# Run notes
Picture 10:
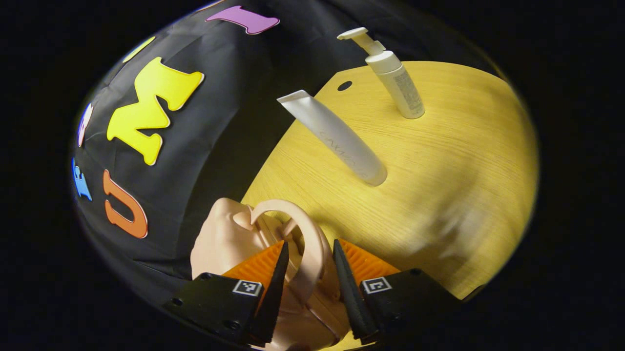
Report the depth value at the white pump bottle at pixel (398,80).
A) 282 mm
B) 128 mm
B
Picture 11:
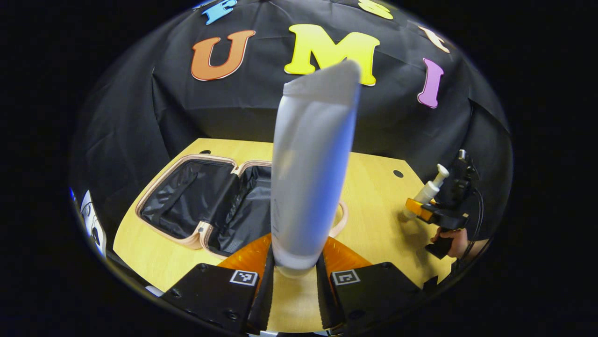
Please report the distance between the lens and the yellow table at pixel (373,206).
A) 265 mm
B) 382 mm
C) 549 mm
B
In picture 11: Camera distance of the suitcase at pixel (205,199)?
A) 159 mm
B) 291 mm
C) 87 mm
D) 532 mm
B
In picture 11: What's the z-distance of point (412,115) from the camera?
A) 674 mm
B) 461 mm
B
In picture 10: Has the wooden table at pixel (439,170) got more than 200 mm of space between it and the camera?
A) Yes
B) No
B
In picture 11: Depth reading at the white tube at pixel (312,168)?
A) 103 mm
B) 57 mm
B
